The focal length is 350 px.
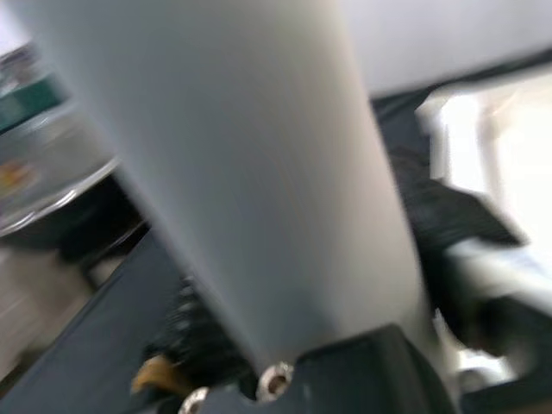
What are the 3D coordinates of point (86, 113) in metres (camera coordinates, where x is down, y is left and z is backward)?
(-0.016, 0.034, -0.062)

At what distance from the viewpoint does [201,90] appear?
0.194ft

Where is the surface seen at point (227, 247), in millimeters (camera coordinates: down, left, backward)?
(9, 10, -72)

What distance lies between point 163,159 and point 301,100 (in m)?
0.028

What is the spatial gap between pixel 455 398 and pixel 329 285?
30 millimetres

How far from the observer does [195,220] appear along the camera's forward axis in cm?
6.9

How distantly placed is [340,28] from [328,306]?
0.190ft

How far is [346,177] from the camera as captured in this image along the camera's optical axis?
72 mm

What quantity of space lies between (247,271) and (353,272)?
0.023m

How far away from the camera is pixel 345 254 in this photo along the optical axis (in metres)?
0.075

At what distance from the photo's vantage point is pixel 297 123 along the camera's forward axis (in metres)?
0.065

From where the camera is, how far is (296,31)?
0.200 ft

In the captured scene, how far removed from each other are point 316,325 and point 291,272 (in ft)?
0.049

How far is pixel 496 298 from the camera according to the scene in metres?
0.071

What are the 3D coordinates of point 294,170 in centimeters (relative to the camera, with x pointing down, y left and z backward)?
(-0.6, -0.4, -6.7)

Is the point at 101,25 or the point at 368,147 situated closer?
the point at 101,25

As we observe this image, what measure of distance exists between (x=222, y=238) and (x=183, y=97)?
0.092 feet

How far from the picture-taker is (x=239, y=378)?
0.072m

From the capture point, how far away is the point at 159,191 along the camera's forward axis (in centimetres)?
6.8
